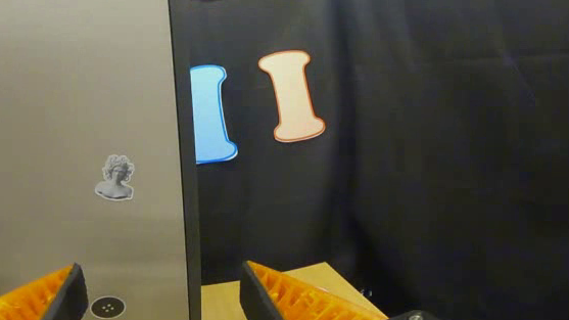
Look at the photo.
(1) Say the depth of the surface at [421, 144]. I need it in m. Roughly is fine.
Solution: 0.94m.
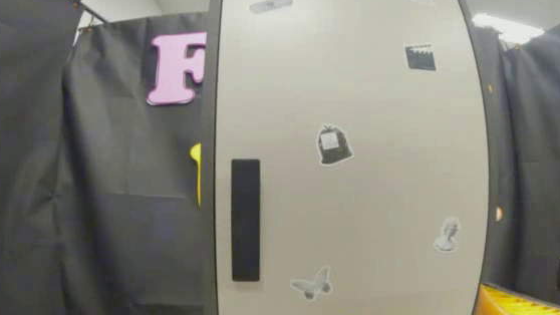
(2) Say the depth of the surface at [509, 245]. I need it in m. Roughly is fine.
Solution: 0.91m.
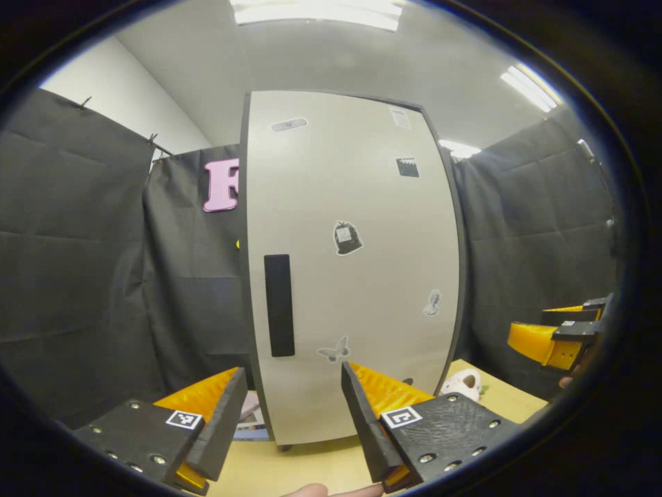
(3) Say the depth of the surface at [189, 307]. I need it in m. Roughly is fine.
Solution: 0.90m.
